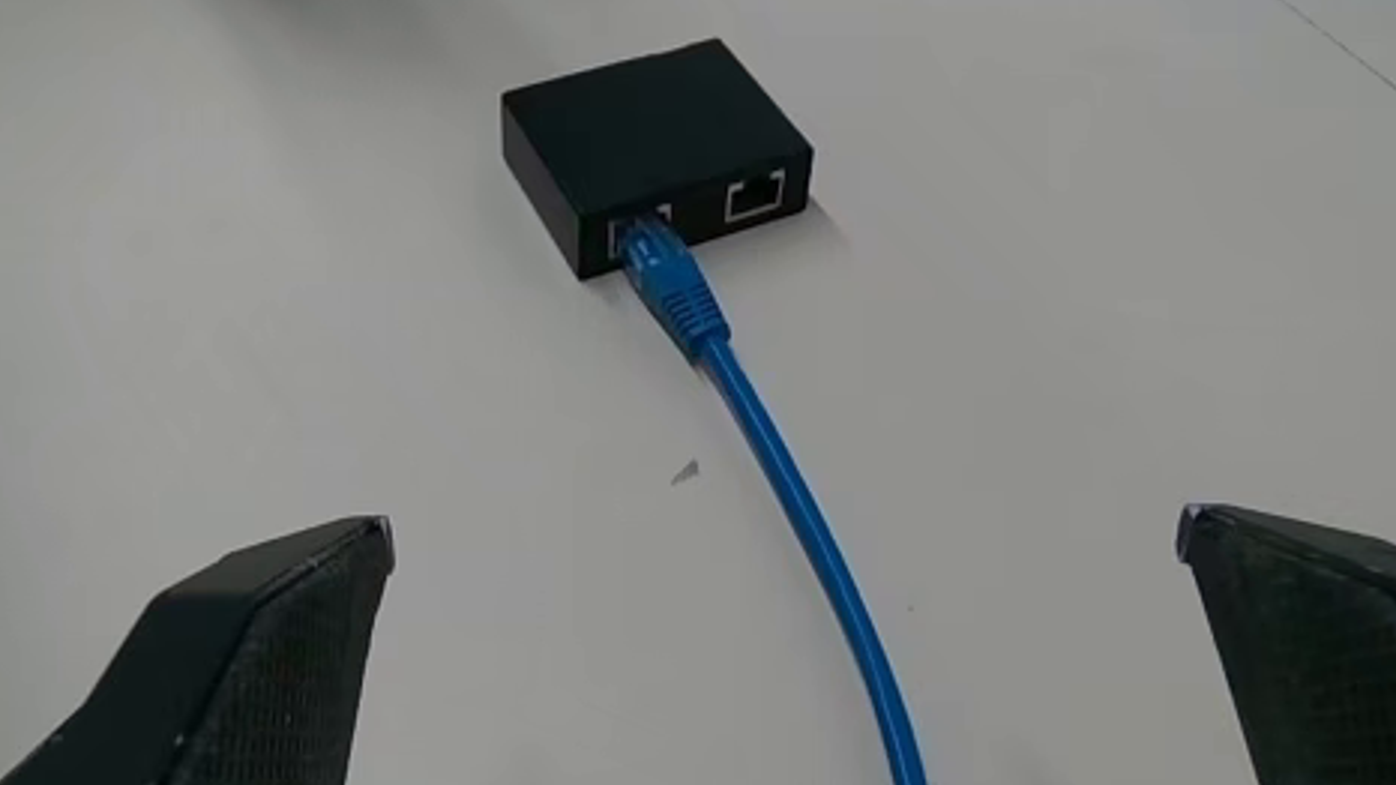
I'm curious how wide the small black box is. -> about 0.056 meters
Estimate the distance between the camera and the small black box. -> about 0.249 meters
